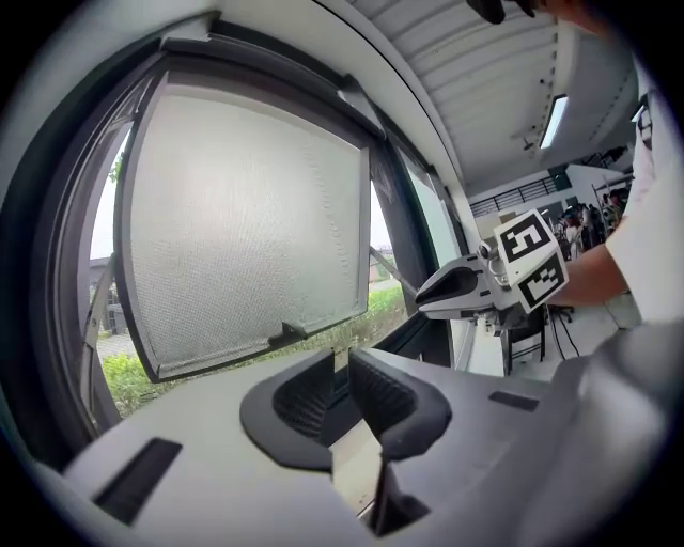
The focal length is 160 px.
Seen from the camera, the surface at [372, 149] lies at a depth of 63 centimetres.
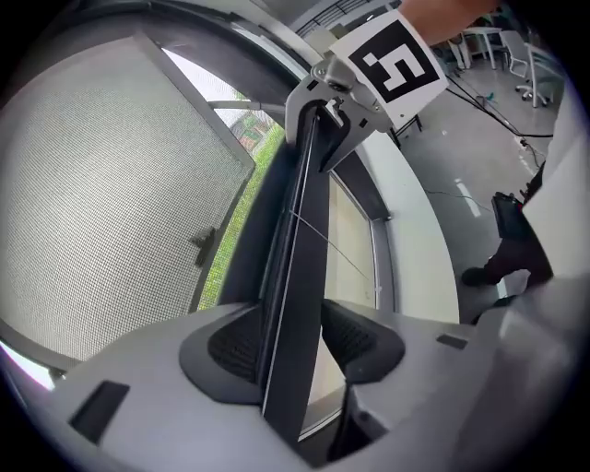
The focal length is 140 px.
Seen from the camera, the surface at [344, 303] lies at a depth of 10 centimetres.
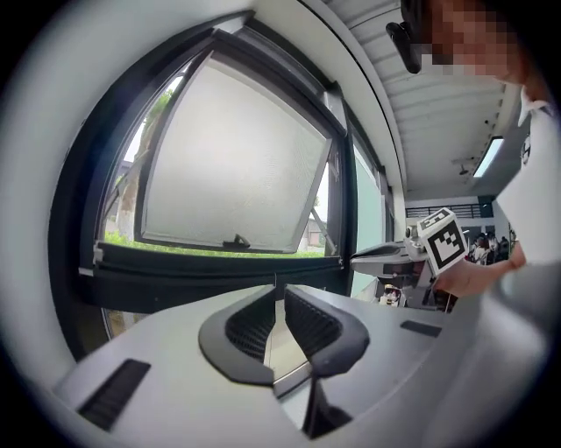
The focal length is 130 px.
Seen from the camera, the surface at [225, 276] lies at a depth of 26 centimetres.
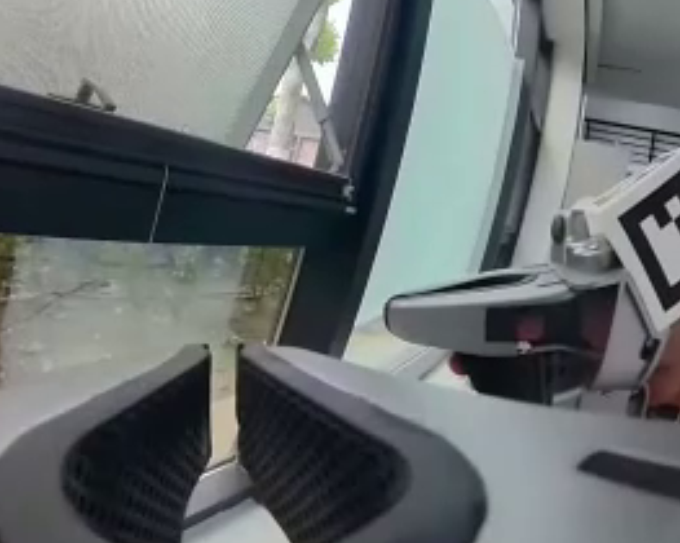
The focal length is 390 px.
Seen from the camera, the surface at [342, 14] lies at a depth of 73 centimetres.
